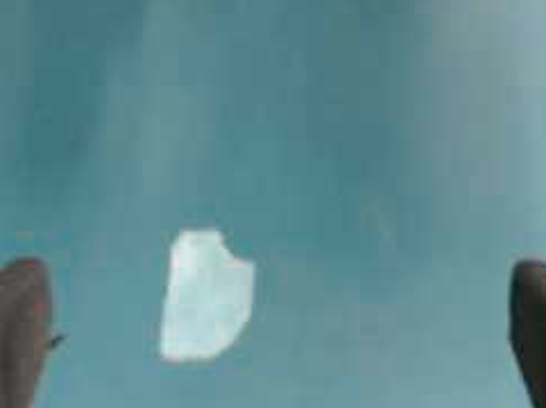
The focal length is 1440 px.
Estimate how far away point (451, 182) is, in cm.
19.2
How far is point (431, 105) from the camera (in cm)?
19.2
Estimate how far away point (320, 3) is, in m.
0.192
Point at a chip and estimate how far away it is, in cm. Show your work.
Position in the image: (207, 295)
Edge pixels: (201, 361), (216, 230)
Apparent size = sqrt((216 - 201)**2 + (361 - 230)**2) = 132 px
Physical size ~ 1.7 cm
Depth = focal length * physical size / apparent size = 1440 * 1.7 / 132 = 18.5 cm
